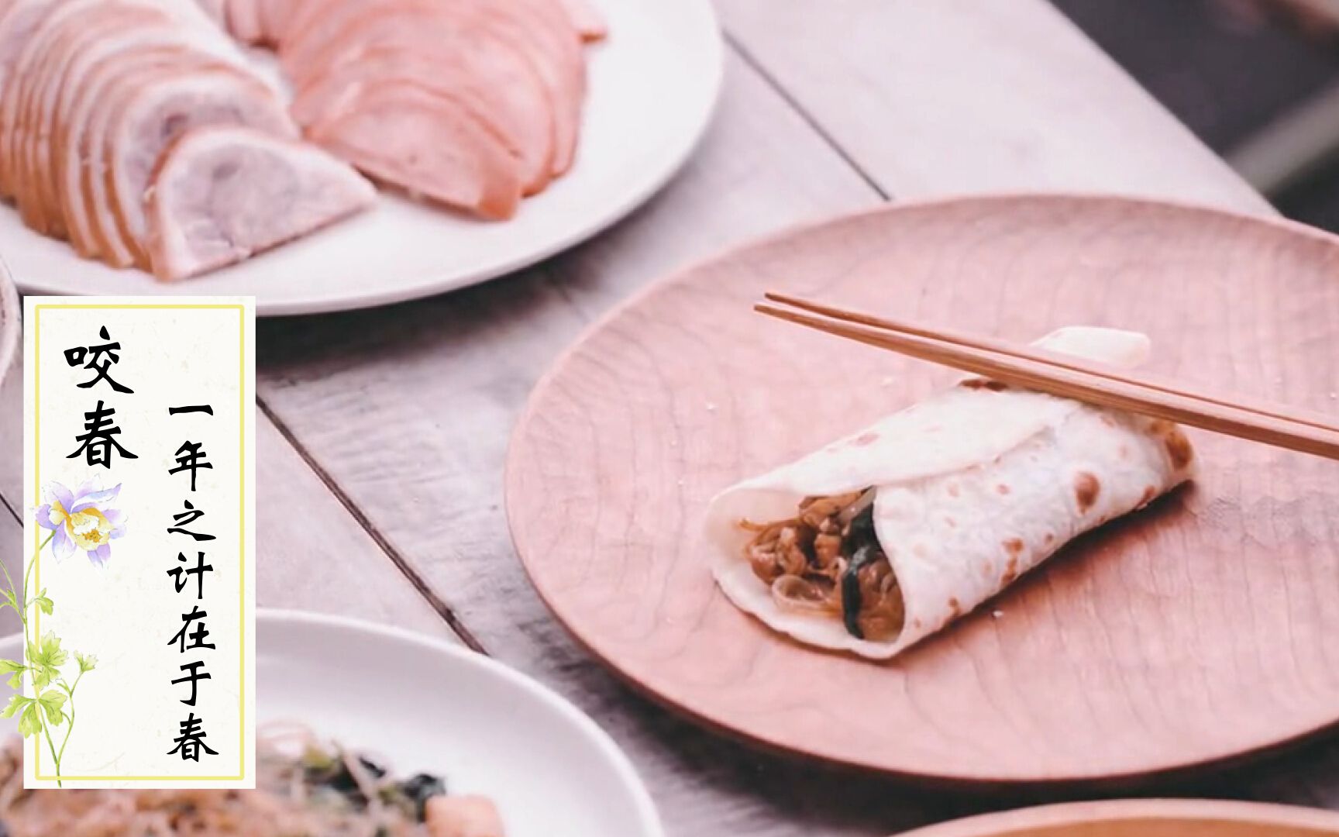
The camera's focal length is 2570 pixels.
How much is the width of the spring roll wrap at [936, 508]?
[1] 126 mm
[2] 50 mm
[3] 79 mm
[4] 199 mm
2
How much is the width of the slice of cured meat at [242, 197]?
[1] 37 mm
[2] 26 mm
1
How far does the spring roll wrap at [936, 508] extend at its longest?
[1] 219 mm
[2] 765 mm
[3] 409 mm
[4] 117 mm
4
